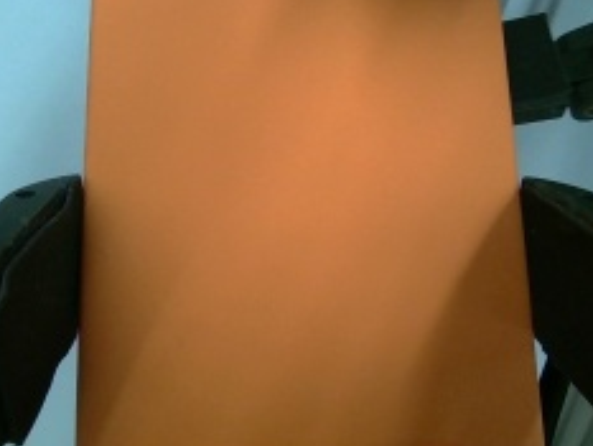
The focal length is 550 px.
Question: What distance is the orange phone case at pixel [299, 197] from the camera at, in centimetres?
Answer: 8.7 cm.

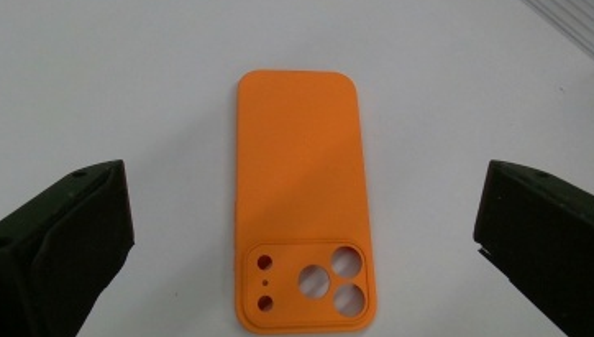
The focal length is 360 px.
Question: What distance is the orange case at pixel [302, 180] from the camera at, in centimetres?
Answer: 20.4 cm.

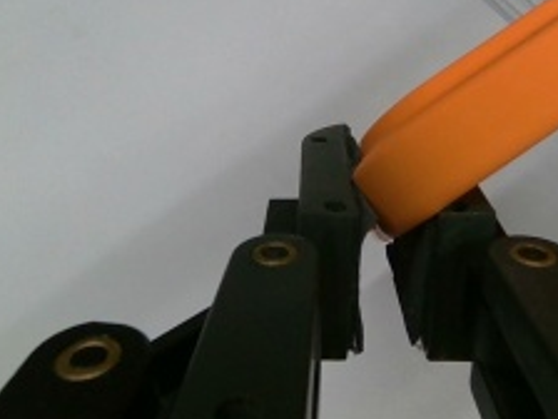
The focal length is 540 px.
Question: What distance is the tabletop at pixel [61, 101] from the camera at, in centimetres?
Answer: 28.0 cm.

